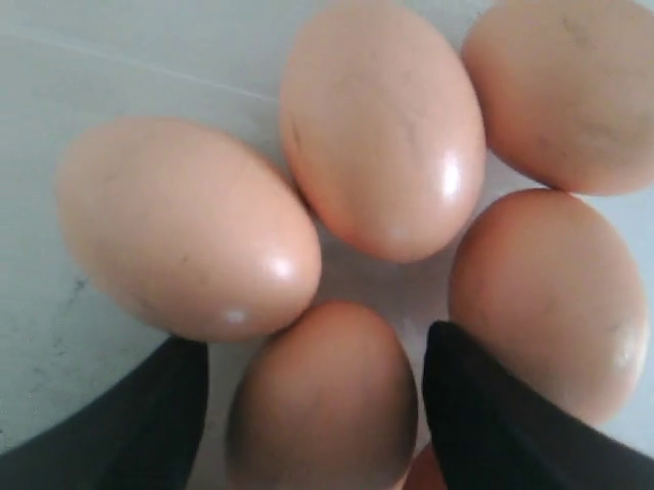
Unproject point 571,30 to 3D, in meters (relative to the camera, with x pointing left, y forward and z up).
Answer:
(-0.048, 0.098, 0.038)

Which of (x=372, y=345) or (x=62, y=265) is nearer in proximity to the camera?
(x=372, y=345)

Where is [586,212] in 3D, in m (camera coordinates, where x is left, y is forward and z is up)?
(-0.055, 0.107, 0.003)

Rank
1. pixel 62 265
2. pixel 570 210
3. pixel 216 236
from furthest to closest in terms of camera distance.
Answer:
pixel 62 265
pixel 570 210
pixel 216 236

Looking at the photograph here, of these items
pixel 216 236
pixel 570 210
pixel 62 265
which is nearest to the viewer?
pixel 216 236

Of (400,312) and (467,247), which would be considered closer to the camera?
(467,247)

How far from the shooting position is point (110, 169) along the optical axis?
0.282 ft

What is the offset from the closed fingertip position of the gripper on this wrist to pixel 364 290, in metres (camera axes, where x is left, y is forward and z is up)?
(-0.011, 0.018, 0.014)

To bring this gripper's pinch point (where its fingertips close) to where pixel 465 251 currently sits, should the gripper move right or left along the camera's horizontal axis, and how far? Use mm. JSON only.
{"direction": "right", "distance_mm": 32}

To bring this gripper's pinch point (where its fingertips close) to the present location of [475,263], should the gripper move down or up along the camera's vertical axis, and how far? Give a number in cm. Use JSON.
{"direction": "up", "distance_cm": 2.3}

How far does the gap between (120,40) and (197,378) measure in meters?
0.086

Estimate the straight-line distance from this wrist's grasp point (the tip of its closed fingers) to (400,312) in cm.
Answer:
3.0

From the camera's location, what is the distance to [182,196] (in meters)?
0.085

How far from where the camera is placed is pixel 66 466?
0.064m

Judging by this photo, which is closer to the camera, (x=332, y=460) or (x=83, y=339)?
(x=332, y=460)

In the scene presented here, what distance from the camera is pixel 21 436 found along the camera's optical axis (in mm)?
132

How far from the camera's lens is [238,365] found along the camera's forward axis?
13.4 cm

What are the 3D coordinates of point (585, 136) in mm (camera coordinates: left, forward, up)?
(-51, 100, 17)

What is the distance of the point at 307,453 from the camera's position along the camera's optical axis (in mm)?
90

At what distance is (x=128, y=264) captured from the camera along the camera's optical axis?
8.5 cm

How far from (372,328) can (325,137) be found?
1.53 inches

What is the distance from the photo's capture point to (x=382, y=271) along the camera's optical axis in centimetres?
13.9

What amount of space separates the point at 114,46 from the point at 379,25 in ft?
0.241

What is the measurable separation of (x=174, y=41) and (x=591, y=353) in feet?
0.393

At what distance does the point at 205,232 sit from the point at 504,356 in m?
0.063

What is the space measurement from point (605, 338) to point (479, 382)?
0.028 metres

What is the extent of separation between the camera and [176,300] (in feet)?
0.282
